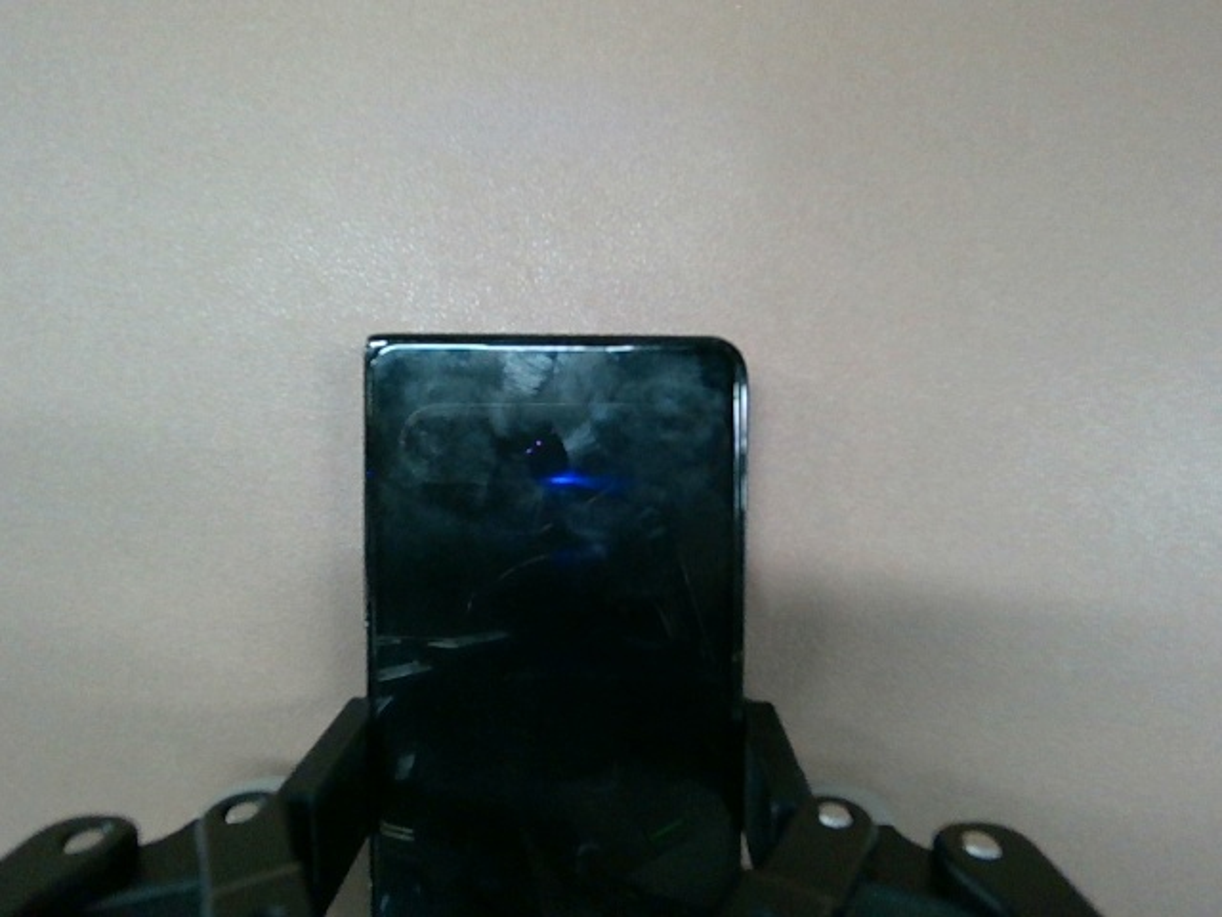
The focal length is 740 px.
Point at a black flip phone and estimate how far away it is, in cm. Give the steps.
Location: (558, 478)
Edges: (369, 626), (741, 626)
Size in the image = 741 - 369 = 372 px
Real size: about 6.9 cm
Depth = focal length * real size / size in the image = 740 * 6.9 / 372 = 13.7 cm
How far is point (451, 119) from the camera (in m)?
0.15
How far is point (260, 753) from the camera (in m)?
0.15
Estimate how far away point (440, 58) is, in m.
0.15
